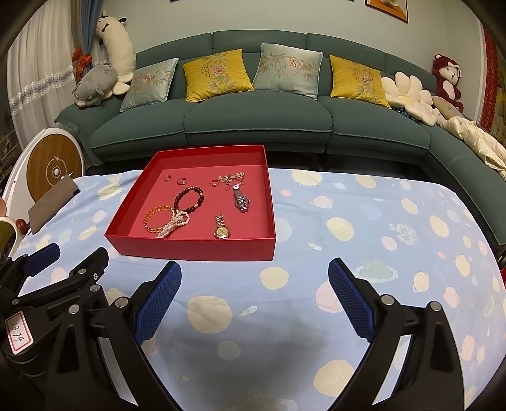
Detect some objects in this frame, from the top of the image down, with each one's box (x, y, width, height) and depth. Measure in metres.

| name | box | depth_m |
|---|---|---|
| green sofa | [55, 30, 451, 226] | 0.804 |
| light green pillow | [253, 43, 70, 56] | 0.974 |
| yellow pillow | [183, 49, 71, 53] | 0.990 |
| yellow pillow | [330, 55, 61, 53] | 0.941 |
| light green pillow | [120, 58, 59, 54] | 0.994 |
| red box | [105, 145, 170, 116] | 0.277 |
| silver wristwatch | [233, 184, 17, 29] | 0.311 |
| white pearl bracelet | [157, 211, 33, 27] | 0.292 |
| gold wristwatch | [214, 215, 15, 24] | 0.275 |

